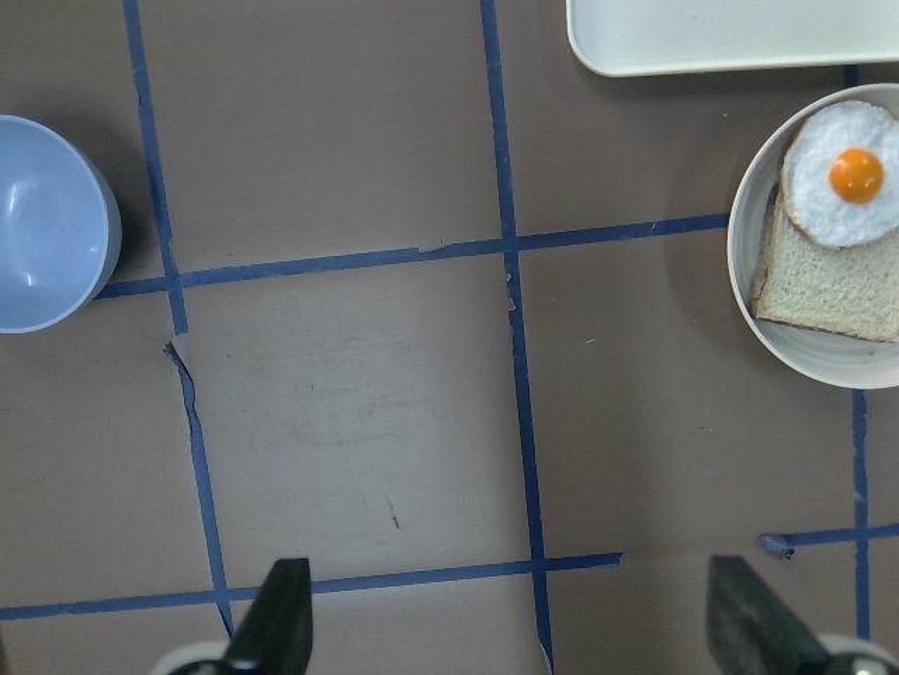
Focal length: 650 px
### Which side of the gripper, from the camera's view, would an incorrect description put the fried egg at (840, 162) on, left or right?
Left.

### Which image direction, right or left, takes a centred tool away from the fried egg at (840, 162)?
Left.

